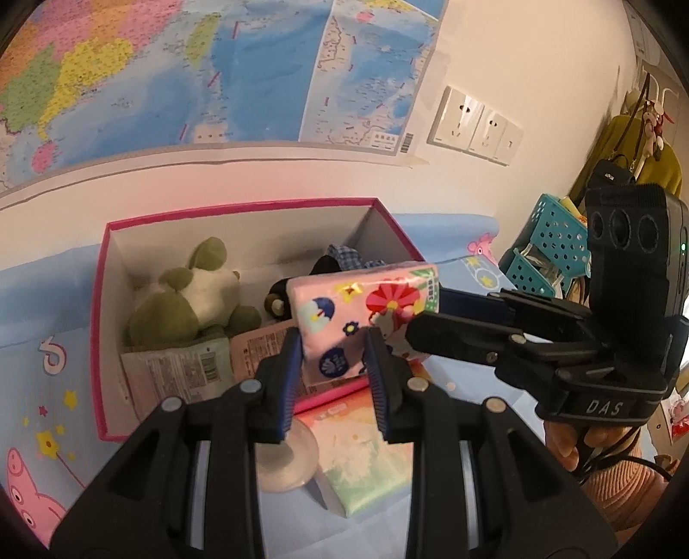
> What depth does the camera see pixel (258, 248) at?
about 0.274 metres
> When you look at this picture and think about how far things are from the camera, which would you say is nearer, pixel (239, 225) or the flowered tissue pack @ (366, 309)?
the flowered tissue pack @ (366, 309)
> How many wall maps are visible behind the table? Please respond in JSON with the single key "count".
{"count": 1}
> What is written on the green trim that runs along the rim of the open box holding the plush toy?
The trim along the rim of that box is pink, not green, and no writing is visible on it.
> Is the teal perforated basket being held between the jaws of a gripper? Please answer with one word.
No
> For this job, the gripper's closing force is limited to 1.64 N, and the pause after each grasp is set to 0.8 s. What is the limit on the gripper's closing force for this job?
It is 1.64 N.
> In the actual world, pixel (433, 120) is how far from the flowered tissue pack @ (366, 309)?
about 0.301 metres
